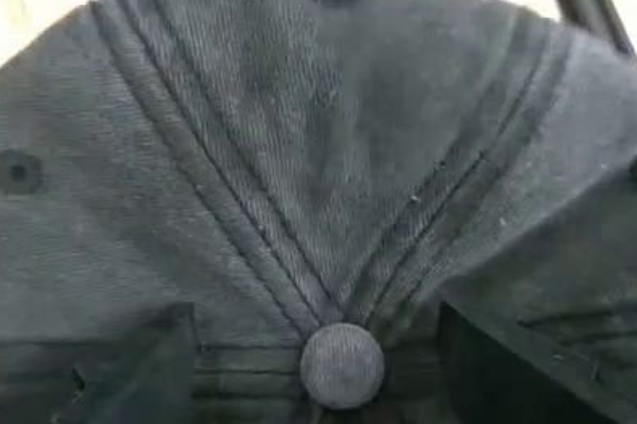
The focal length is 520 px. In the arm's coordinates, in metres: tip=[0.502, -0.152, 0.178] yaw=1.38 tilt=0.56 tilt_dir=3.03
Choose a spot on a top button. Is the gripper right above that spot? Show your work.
Top button: pixel (342, 363)
Going straight down, the gripper lands at: (324, 319)
Offset right in the picture ≈ 0.003 m
Offset up in the picture ≈ -0.009 m
Picture right, in the arm's axes = (cos(yaw), sin(yaw)) = (cos(1.38), sin(1.38)) = (0.190, 0.982)
Picture up, in the arm's axes = (-sin(yaw), cos(yaw)) = (-0.982, 0.190)
Move = offset right × picture right + offset up × picture up = 0.003 × (0.190, 0.982) + (-0.009) × (-0.982, 0.190) = (0.009, 0.001) m
New position = tip + move = (0.502, -0.152) + (0.009, 0.001) = (0.511, -0.151) m
Length of the move = √(0.009² + 0.001²) = 0.009 m
Lined up (within 0.02 m)? 0.009 < 0.02, so yes
